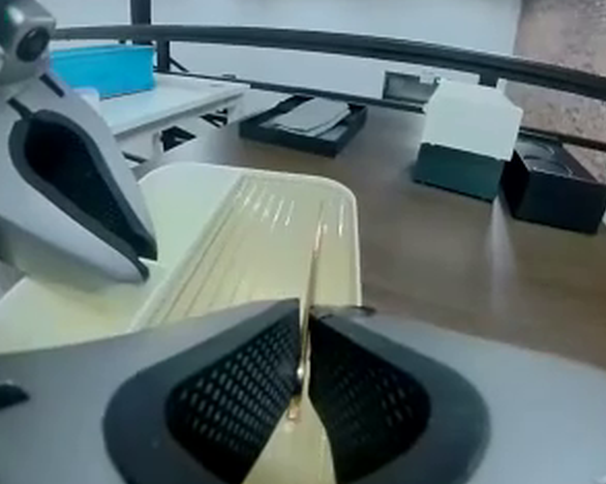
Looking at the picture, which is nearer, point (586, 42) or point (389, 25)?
point (586, 42)

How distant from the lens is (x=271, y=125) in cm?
67.9

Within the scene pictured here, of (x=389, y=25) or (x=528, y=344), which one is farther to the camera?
(x=389, y=25)

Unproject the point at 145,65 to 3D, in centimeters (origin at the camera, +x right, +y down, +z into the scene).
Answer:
(-54.9, -57.2, 87.6)

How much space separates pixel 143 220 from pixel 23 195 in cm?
6.5

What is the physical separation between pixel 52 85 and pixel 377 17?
5.99 meters

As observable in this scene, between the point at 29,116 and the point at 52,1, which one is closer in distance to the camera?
the point at 29,116

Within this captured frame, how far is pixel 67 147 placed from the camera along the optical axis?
0.464 ft

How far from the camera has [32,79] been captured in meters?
0.11

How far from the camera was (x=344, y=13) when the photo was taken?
459.0 centimetres

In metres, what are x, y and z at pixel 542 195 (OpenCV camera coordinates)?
(0.367, -0.050, 0.410)

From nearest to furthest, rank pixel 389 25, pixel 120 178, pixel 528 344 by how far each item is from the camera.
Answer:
pixel 120 178
pixel 528 344
pixel 389 25

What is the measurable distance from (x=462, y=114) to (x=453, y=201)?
0.14 meters

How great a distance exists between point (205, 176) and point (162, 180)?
3.5 cm

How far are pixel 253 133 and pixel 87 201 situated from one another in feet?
1.76

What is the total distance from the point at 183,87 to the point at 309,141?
73.2cm

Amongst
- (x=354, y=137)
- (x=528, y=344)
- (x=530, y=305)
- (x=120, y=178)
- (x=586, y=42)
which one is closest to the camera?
(x=120, y=178)

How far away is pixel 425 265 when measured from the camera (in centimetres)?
36.8

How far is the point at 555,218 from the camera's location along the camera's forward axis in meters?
0.42

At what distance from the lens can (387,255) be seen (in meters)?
0.38

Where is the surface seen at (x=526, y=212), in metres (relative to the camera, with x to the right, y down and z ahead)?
(0.349, -0.028, 0.434)

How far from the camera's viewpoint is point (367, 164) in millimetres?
594

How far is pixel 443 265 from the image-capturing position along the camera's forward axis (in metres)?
0.37
